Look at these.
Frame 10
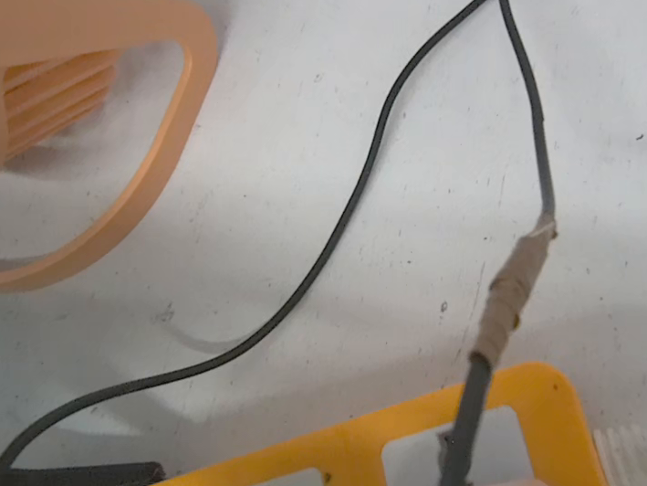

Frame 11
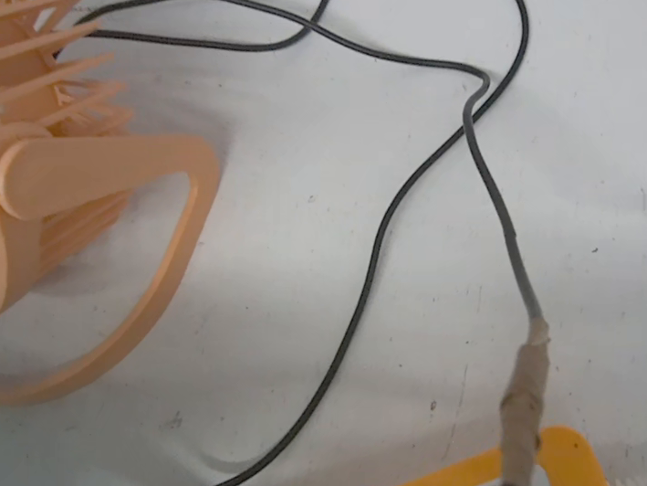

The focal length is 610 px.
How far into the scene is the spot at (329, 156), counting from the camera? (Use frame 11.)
~24.4 centimeters

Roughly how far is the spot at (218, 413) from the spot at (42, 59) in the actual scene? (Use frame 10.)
~10.9 centimeters

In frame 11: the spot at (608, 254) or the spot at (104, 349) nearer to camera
the spot at (608, 254)

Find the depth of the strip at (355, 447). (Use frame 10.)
~15.9 centimeters

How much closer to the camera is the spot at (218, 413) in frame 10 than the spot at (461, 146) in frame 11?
3.3 centimeters

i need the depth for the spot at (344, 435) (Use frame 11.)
~21.2 centimeters

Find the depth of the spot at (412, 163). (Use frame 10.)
~19.7 centimeters

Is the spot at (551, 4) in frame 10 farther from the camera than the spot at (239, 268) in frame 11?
no

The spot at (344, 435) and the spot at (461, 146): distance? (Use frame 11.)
~10.7 centimeters

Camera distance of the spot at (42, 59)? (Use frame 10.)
~17.5 centimeters

